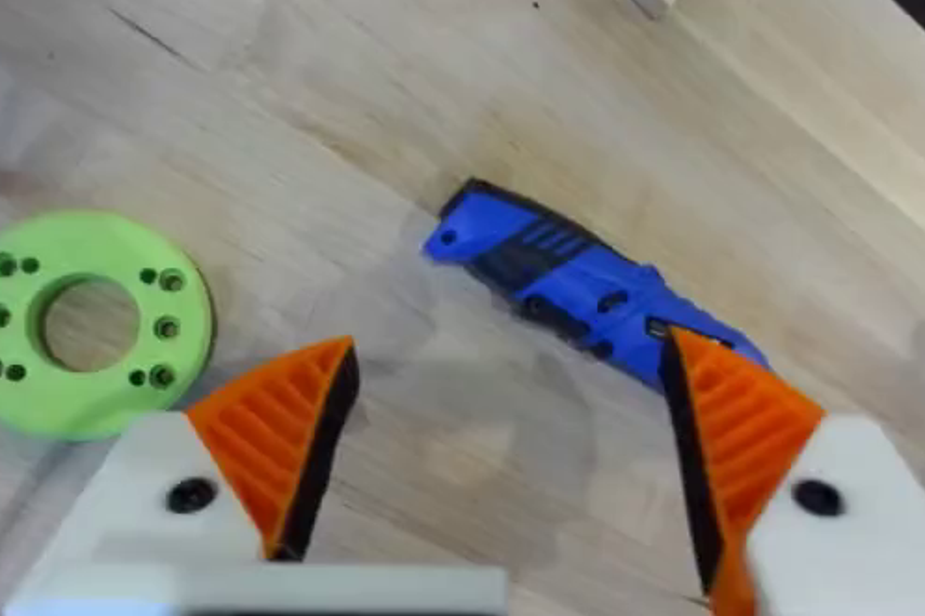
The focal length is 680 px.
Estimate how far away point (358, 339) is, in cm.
31.6
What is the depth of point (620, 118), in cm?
38.1
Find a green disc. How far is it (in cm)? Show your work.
Pixel: (71, 246)
Edge pixels: (78, 211), (78, 440)
Size in the image = 440 − 211 = 229 px
Physical size ≈ 8.7 cm
Distance = focal length × physical size / size in the image = 680 × 8.7 / 229 = 25.8 cm
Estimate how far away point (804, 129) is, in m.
0.43
